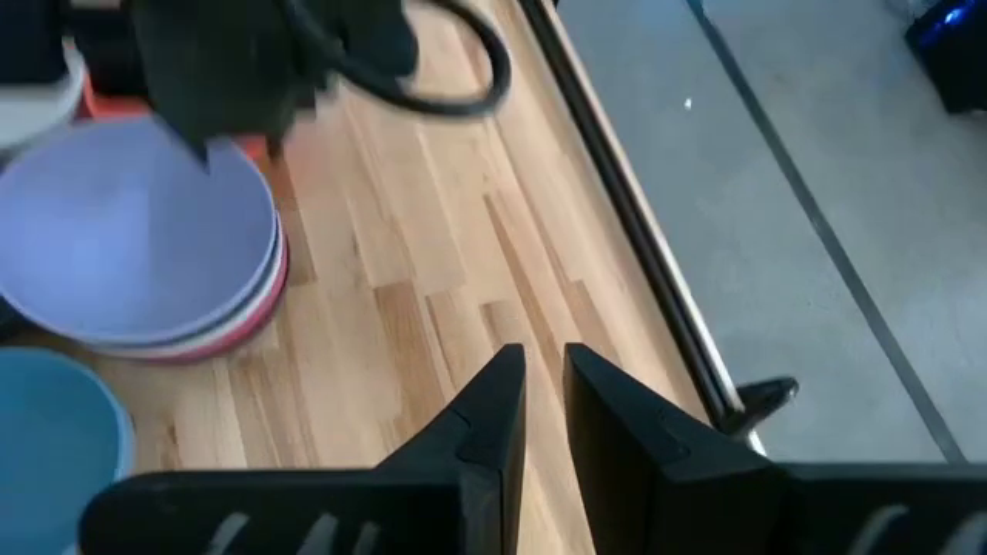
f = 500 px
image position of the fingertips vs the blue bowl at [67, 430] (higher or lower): Higher.
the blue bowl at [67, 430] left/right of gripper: Left.
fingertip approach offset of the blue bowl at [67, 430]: 20 cm.
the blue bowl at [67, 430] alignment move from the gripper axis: 33 cm to the left, then 17 cm down.
